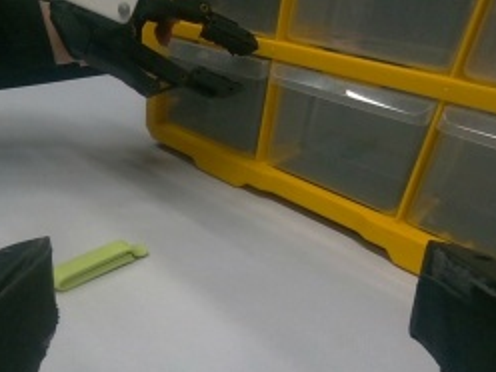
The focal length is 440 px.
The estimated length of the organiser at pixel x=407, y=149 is 10.7 centimeters.
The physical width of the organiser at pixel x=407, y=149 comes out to 7.6 centimeters.
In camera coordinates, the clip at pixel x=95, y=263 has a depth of 26.1 centimeters.
